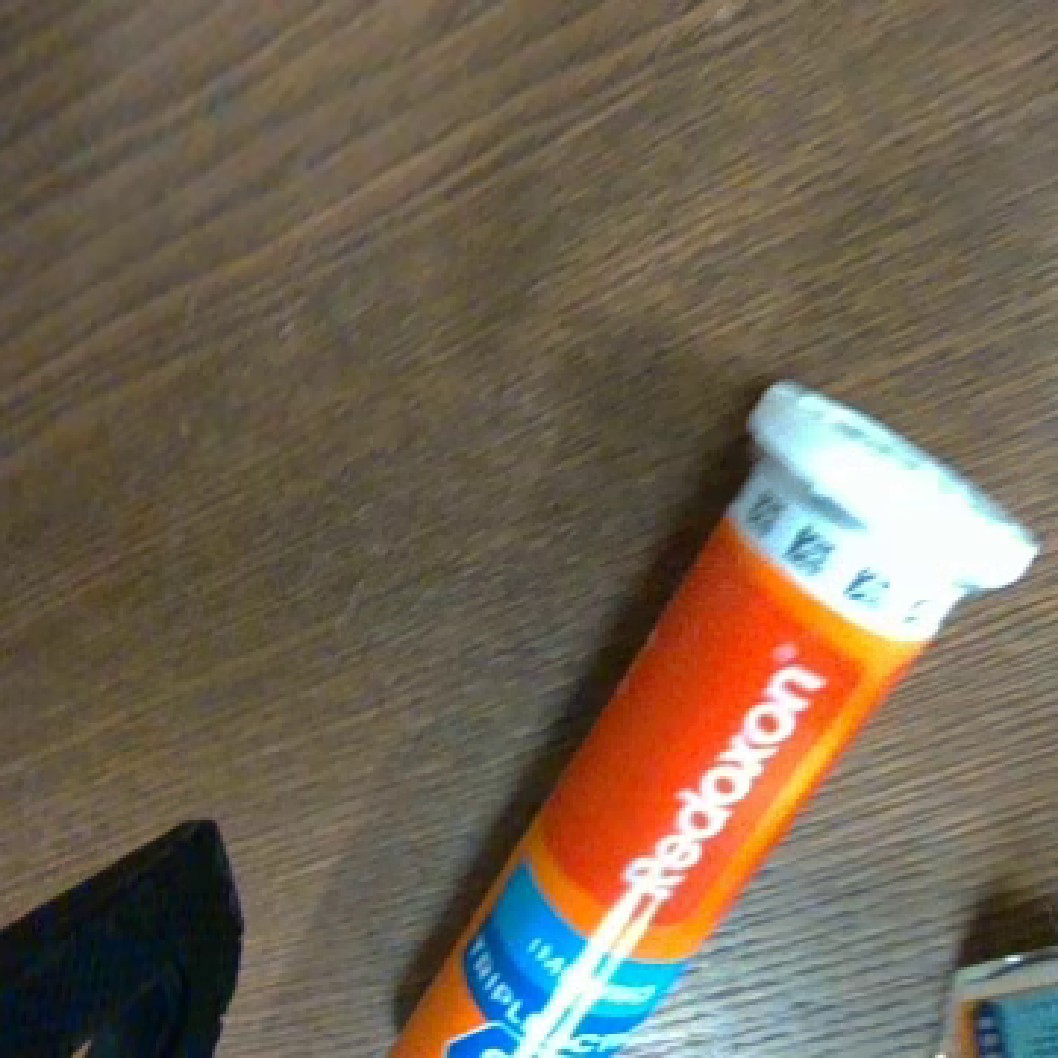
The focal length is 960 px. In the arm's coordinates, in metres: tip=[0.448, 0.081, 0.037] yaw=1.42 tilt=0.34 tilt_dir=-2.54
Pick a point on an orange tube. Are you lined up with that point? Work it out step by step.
Orange tube: at (815, 598)
Where the gripper would land: (681, 800)
Offset right in the image ~ 0.014 m
Offset up in the image ~ 0.025 m
Image right, in the arm's axes = (cos(yaw), sin(yaw)) = (cos(1.42), sin(1.42)) = (0.150, 0.989)
Image up, in the arm's axes = (-sin(yaw), cos(yaw)) = (-0.989, 0.150)
Move = offset right * image right + offset up * image up = 0.014 * (0.150, 0.989) + 0.025 * (-0.989, 0.150) = (-0.023, 0.018) m
Target = tip + move = (0.448, 0.081) + (-0.023, 0.018) = (0.425, 0.099) m
Length of the move = sqrt((-0.023)**2 + 0.018**2) = 0.029 m
Lined up (within 0.02 m)? 0.029 >= 0.02, so no
